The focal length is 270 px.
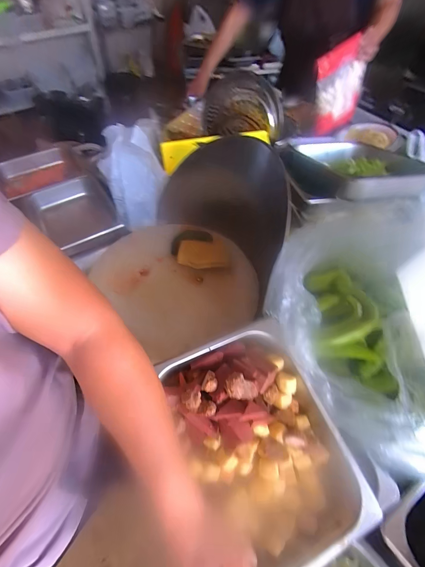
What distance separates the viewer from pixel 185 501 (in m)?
0.285

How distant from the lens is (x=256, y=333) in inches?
18.32

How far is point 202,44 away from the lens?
6.278 ft

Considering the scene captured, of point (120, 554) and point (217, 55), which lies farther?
point (217, 55)

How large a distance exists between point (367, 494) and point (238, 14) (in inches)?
80.66

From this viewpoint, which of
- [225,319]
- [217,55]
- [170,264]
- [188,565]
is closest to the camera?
[188,565]

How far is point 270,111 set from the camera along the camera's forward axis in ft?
3.049

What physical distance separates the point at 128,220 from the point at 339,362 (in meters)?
0.715

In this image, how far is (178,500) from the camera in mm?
283

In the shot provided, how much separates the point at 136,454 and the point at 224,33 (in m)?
2.115

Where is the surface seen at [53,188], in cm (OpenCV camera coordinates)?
(-59.3, -34.8, 94.2)

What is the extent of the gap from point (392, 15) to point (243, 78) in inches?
27.79

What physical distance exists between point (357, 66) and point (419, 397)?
1218mm

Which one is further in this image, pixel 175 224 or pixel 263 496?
pixel 175 224

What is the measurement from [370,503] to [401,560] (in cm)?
7.3

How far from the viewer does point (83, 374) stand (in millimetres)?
274

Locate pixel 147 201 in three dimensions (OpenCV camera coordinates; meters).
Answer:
(-0.213, -0.256, 0.834)

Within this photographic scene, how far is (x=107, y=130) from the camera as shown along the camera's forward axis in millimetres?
733

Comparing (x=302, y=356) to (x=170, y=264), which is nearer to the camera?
(x=302, y=356)

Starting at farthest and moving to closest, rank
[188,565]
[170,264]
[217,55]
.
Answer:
1. [217,55]
2. [170,264]
3. [188,565]

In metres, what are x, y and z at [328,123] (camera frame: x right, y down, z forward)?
(0.484, -0.683, 1.236)

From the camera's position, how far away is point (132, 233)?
2.747 feet

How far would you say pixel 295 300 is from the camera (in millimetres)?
443
